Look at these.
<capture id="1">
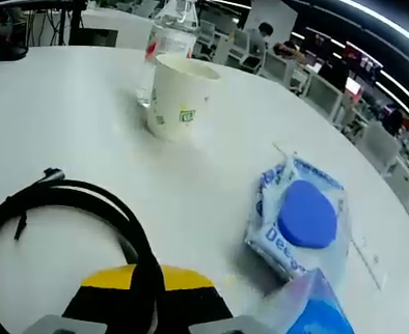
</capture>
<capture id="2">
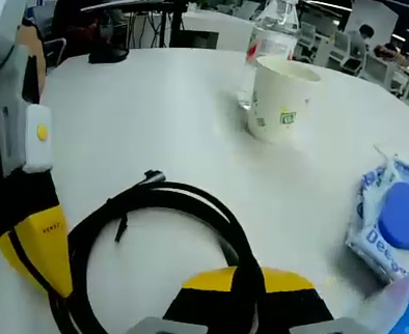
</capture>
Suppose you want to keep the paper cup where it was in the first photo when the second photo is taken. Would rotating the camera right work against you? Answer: no
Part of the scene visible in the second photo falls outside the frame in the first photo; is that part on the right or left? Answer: left
